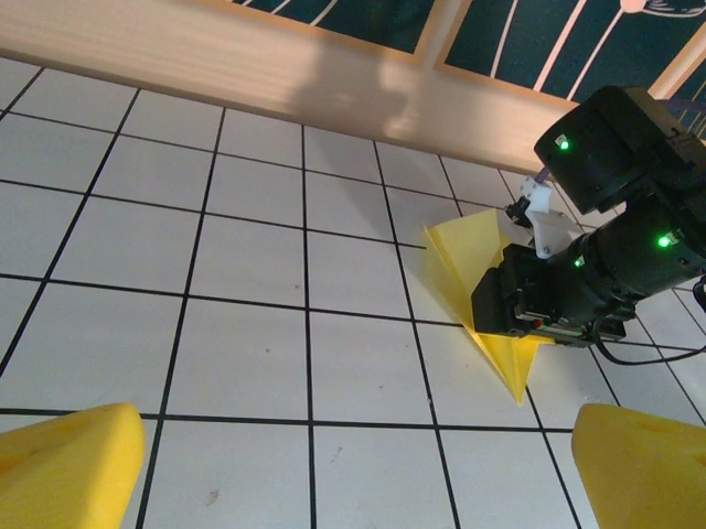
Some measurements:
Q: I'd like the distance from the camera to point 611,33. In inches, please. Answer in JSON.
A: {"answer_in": 21.9}
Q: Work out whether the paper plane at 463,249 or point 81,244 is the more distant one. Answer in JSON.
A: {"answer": "paper plane at 463,249"}
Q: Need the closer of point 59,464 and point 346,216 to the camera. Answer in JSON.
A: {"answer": "point 59,464"}
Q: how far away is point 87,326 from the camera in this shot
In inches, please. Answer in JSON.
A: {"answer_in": 12.1}
